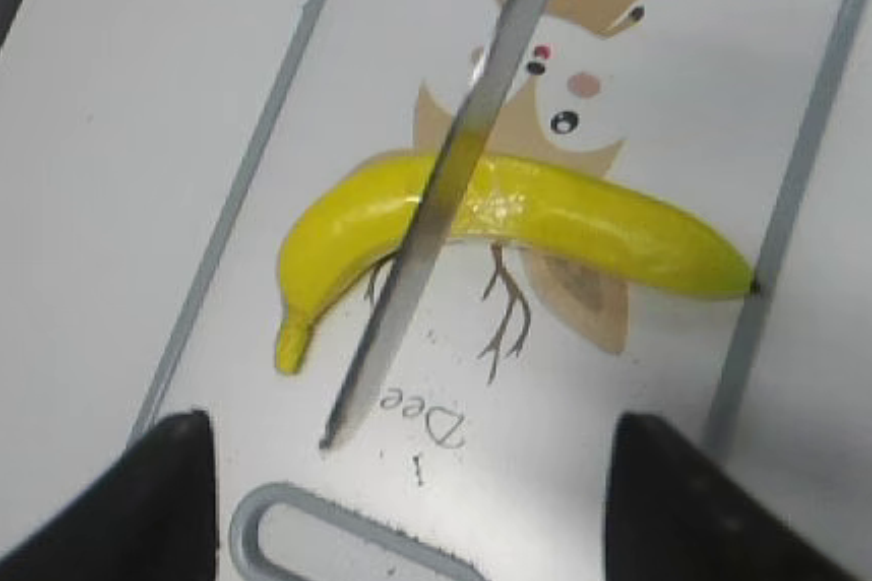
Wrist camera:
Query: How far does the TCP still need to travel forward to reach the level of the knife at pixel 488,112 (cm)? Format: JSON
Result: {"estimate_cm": 29.2}
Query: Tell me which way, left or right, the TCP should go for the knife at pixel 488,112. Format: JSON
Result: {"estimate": "right"}
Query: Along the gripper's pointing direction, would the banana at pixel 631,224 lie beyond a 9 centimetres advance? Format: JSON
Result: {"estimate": true}
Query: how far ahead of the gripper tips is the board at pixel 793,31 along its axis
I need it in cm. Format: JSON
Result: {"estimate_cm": 28.3}
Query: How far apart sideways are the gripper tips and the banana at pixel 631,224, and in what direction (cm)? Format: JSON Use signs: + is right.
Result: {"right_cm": 8.1}
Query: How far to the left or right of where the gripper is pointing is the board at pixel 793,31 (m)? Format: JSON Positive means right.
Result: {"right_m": 0.149}
